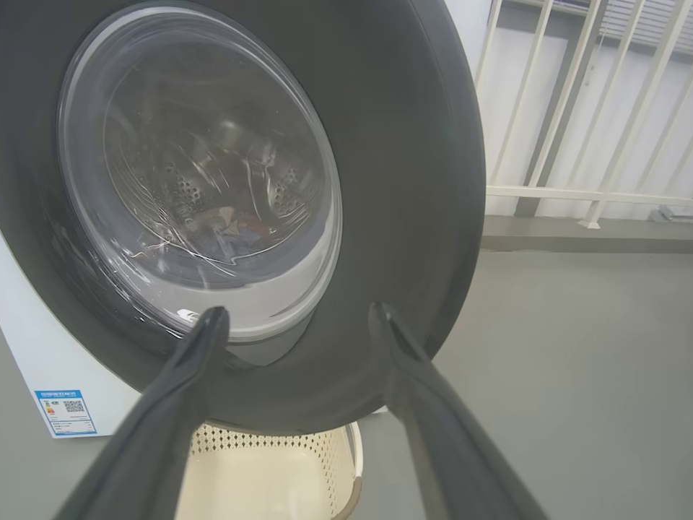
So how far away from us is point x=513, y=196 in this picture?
159.7 cm
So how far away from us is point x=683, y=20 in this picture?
126.3 cm
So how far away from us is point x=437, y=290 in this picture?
23.8 cm
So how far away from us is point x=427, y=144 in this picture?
20.3 cm
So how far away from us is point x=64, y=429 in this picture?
51.2 cm
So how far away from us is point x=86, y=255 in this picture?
36.7 cm
